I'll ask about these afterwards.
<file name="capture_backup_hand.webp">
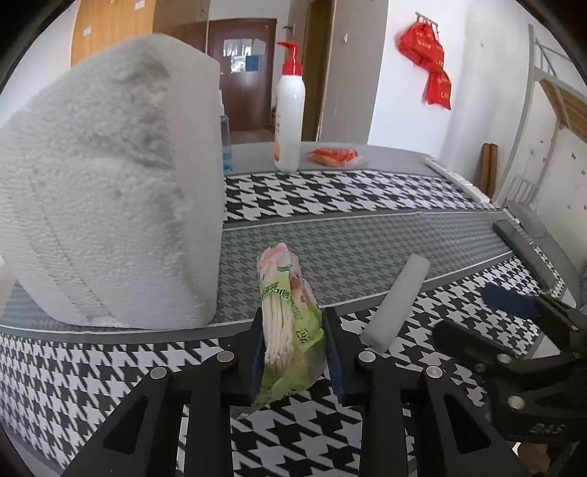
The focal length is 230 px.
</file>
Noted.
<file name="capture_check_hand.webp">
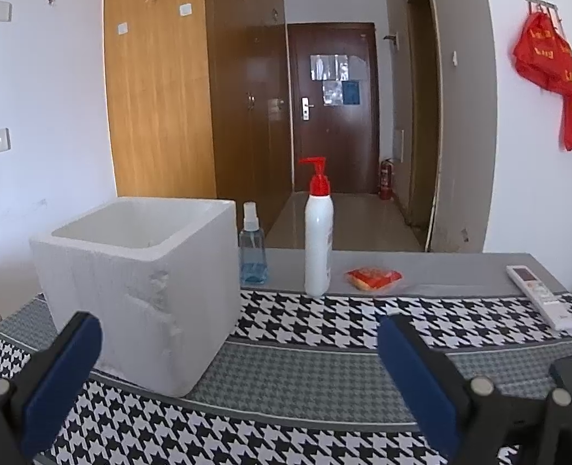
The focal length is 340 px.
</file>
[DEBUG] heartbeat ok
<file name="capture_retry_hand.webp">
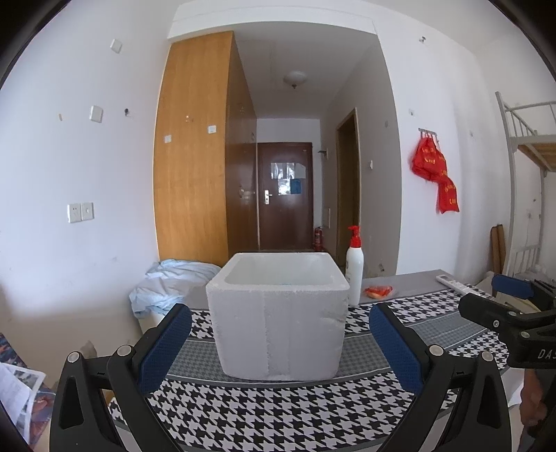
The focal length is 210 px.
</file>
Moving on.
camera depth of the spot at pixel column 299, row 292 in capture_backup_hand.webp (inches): 4
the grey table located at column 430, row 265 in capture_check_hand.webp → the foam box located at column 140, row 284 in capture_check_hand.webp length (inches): 19
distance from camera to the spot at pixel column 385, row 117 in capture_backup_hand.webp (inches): 44
